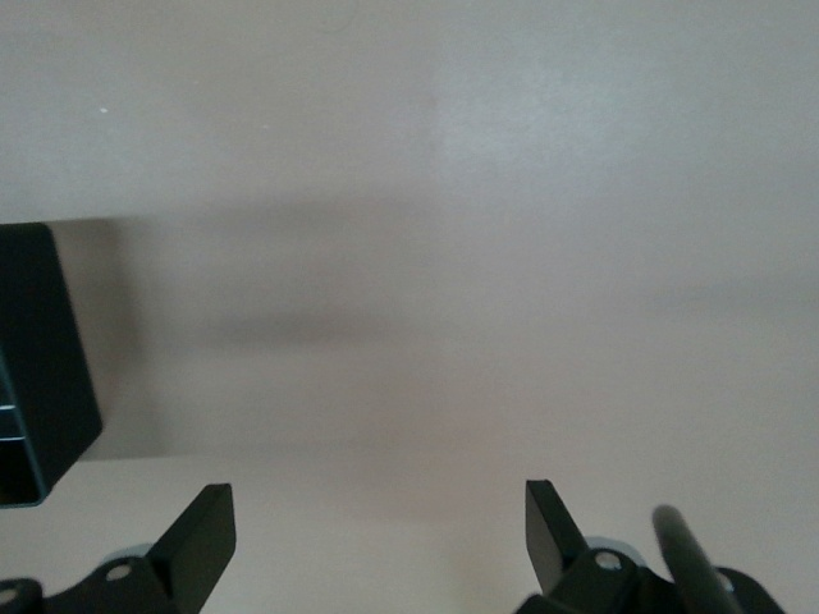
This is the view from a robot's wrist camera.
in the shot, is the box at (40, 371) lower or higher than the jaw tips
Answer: higher
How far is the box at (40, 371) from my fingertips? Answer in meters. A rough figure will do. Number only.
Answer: 0.39
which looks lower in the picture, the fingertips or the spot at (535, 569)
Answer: the spot at (535, 569)
